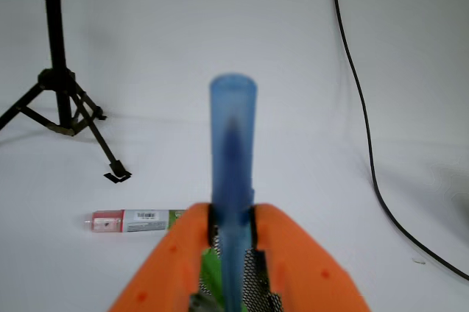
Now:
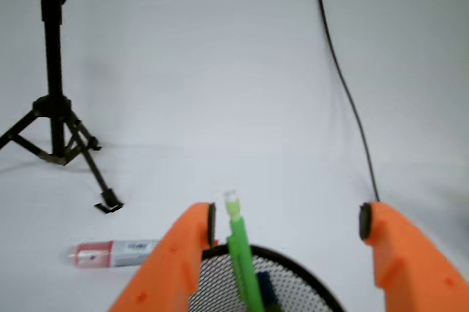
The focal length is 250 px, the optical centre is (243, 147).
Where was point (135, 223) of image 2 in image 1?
[142, 192]
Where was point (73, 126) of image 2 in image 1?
[78, 98]
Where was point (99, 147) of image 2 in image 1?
[104, 116]
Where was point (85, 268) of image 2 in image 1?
[100, 232]
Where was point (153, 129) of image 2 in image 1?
[156, 100]
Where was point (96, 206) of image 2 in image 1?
[105, 175]
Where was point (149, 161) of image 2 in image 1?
[153, 132]
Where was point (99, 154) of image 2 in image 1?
[105, 124]
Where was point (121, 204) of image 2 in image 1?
[129, 175]
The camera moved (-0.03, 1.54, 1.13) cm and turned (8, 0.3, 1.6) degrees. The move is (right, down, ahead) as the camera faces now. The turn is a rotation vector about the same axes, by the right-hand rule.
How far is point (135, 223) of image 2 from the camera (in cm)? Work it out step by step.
Match in image 1: (142, 192)
Lens distortion: small
Corrected for the turn = (142, 192) rotated by (-8, -0.3, -1.6) degrees = (139, 232)
Shift in y = 232 − 223 = 9 px, too small to triangulate
Depth by eye ≈ 27.8 cm
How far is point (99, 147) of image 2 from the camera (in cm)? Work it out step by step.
Match in image 1: (104, 116)
Lens distortion: small
Corrected for the turn = (104, 116) rotated by (-8, -0.3, -1.6) degrees = (103, 155)
Shift in y = 155 − 147 = 8 px, too small to triangulate
Depth by eye ≈ 41.7 cm
